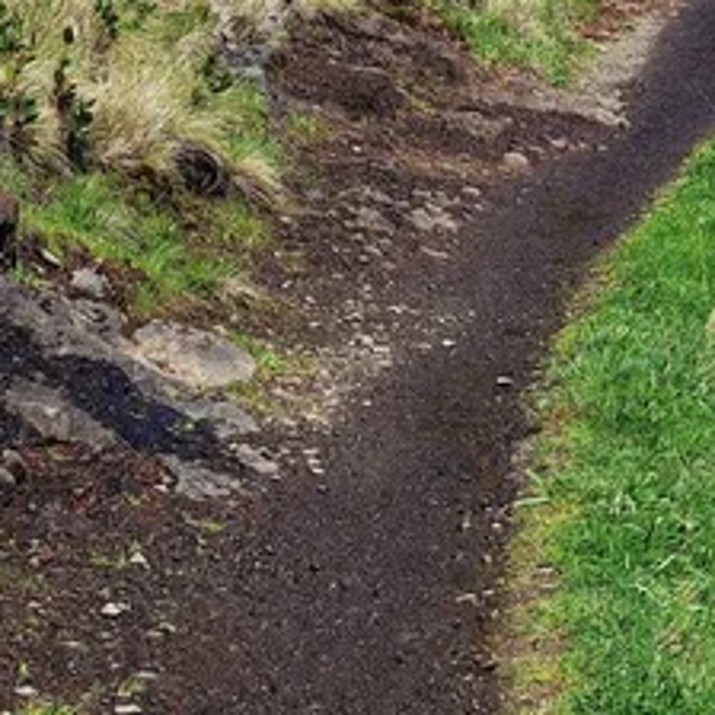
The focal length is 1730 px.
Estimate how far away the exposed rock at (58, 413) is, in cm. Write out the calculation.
Endpoints: (14, 383), (102, 450)
Physical size ≈ 37.3 cm
Size in pixels = √((102 − 14)² + (450 − 383)²) = 111 px
Depth = focal length × physical size / size in pixels = 1730 × 37.3 / 111 = 581.3 cm
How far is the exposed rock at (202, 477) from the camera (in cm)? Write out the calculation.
Endpoints: (163, 459), (239, 492)
Physical size ≈ 28.3 cm
Size in pixels = √((239 − 163)² + (492 − 459)²) = 83 px
Depth = focal length × physical size / size in pixels = 1730 × 28.3 / 83 = 589.9 cm
